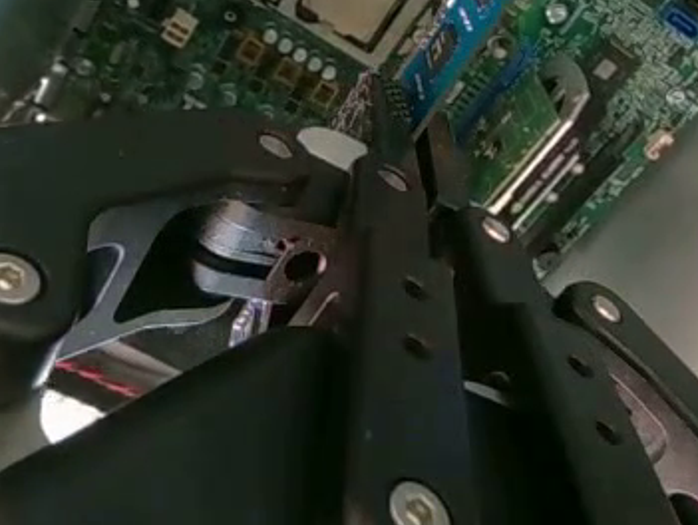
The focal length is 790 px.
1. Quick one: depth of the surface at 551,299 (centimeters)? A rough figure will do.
I'd estimate 12cm.
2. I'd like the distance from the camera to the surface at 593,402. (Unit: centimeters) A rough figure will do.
The camera is 9cm from the surface at 593,402.
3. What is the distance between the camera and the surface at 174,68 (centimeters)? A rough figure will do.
It's 34cm away.
